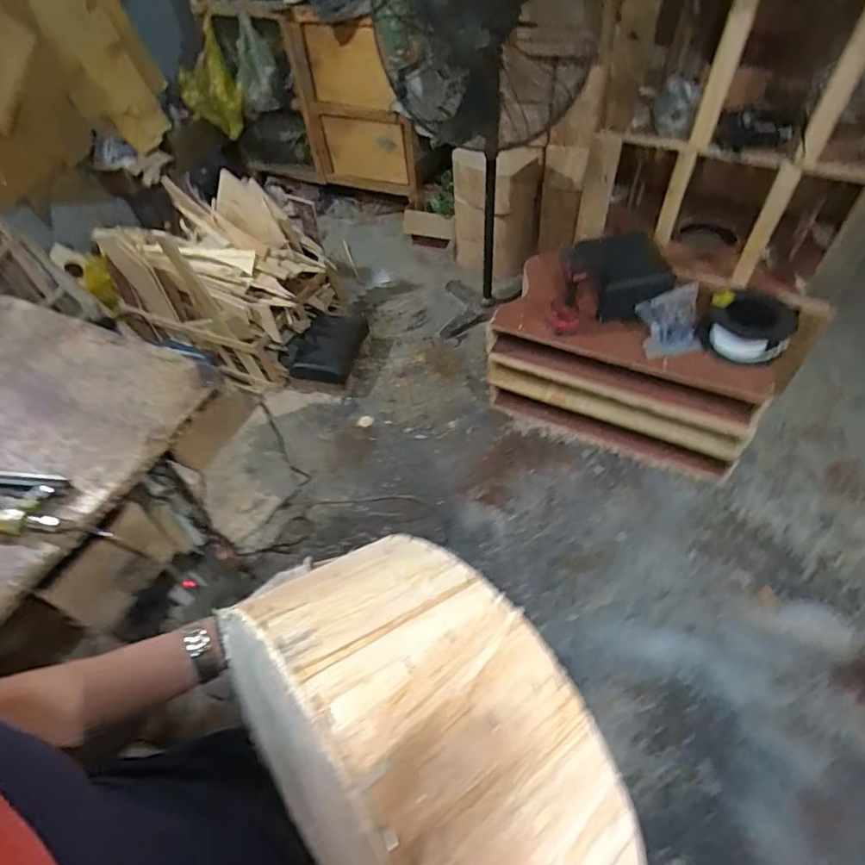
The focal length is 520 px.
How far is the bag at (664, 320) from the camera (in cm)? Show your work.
Edges: (677, 285), (677, 356)
Physical span: about 20.5 cm
Apparent span = 356 - 285 = 71 px
Distance from the camera = focal length * physical span / apparent span = 520 * 20.5 / 71 = 150.1 cm
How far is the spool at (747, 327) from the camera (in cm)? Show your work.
Edges: (697, 327), (797, 327)
Physical span: about 27.3 cm
Apparent span = 797 - 697 = 100 px
Distance from the camera = focal length * physical span / apparent span = 520 * 27.3 / 100 = 142.0 cm
